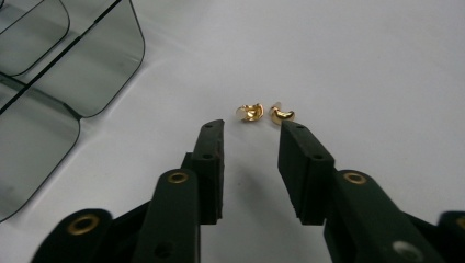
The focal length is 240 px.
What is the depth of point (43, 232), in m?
0.109
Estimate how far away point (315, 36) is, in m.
0.171
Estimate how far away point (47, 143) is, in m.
0.127
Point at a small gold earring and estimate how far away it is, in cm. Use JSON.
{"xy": [249, 113], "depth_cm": 13.7}
